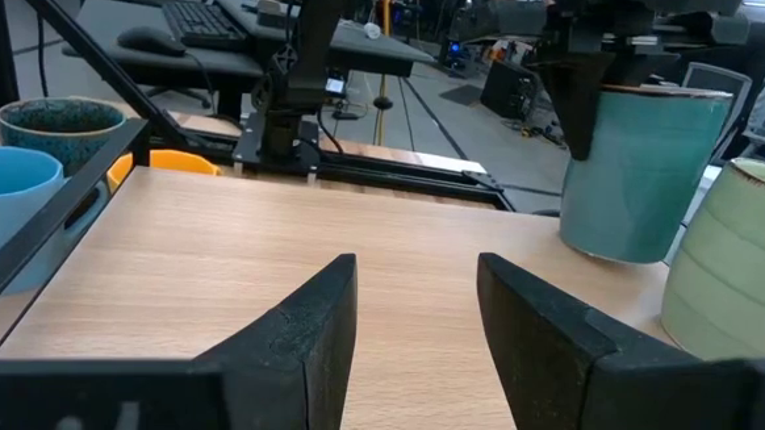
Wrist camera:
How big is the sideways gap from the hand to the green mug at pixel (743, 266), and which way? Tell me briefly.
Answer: About 169 millimetres right.
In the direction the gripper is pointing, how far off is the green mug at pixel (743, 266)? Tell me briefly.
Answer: Roughly 88 millimetres ahead of the tips.
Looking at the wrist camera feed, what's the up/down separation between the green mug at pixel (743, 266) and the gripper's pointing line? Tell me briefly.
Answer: Jog 51 millimetres down.
